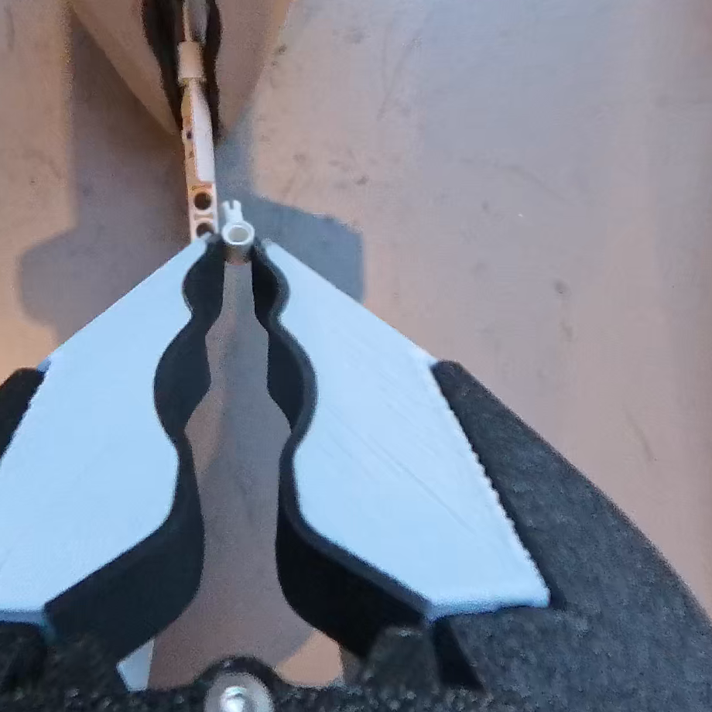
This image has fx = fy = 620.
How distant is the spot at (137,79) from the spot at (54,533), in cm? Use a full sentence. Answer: The spot at (54,533) and the spot at (137,79) are 11.1 cm apart.
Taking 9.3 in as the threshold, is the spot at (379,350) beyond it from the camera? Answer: No.
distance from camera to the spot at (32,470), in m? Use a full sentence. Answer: The spot at (32,470) sits 0.073 m from the camera.
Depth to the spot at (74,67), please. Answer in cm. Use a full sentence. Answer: The estimated depth of the spot at (74,67) from the camera is 15.0 cm.
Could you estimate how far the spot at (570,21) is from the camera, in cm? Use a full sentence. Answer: The estimated depth of the spot at (570,21) from the camera is 17.7 cm.
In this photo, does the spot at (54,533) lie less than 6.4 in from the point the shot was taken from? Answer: Yes.
